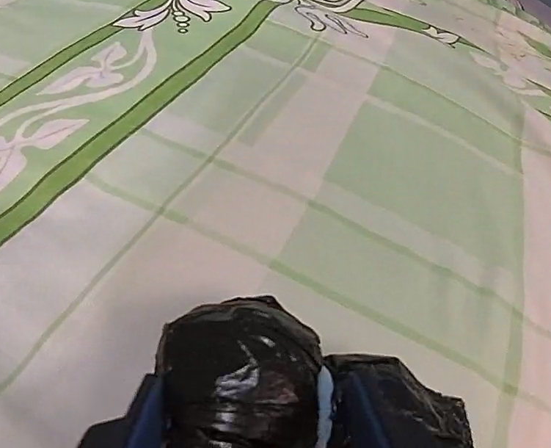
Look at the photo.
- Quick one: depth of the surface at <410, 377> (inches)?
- 5.4 in, roughly.
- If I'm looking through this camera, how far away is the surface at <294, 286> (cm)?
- Estimated at 18.3 cm.
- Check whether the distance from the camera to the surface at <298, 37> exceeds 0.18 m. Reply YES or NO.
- YES
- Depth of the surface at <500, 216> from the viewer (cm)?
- Its depth is about 24.7 cm.
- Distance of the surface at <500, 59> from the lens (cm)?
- 43.2 cm, roughly.
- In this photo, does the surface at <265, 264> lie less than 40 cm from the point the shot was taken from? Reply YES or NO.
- YES
